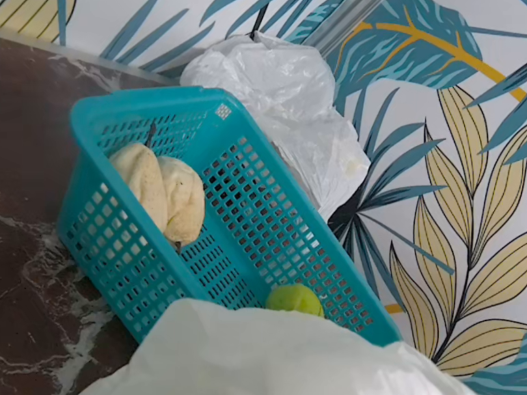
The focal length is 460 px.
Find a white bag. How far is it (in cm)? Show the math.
Pixel: (277, 74)
Edge pixels: (223, 41), (364, 175)
Size in pixels = √((364 - 223)² + (175 - 41)²) = 195 px
Physical size ≈ 28.2 cm
Distance from the camera = focal length · physical size / size in pixels = 460 · 28.2 / 195 = 66.5 cm
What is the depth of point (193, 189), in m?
0.431
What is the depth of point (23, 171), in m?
0.379
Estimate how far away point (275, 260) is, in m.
0.547
